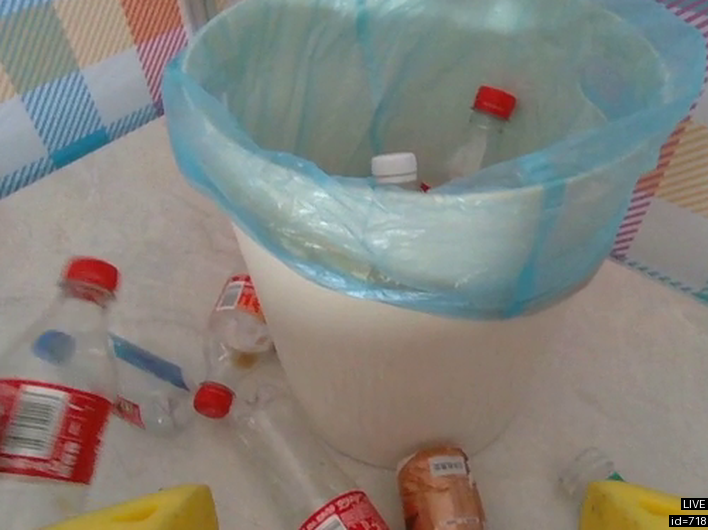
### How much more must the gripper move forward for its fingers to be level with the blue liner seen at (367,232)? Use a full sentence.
The fingertips would draw even with the blue liner seen at (367,232) after a forward move of 15.2cm.

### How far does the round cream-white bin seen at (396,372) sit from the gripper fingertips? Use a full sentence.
The Euclidean distance from the gripper fingertips to the round cream-white bin seen at (396,372) is 23.3cm.

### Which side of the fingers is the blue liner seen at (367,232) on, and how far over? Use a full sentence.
With respect to the gripper tips, the lateral displacement of the blue liner seen at (367,232) is 1.1cm to the left.

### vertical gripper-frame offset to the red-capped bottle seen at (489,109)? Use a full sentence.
Seen from the wrist camera, the red-capped bottle seen at (489,109) sits off the gripper axis vertically, at 2.0cm up.

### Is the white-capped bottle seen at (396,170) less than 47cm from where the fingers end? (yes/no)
yes

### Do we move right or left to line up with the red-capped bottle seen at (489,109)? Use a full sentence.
In the photo, the red-capped bottle seen at (489,109) is found to the right of the gripper.

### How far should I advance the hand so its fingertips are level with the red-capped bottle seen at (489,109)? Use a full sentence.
Projected onto the approach axis, the distance from the fingertips to the red-capped bottle seen at (489,109) comes to 36.6cm.

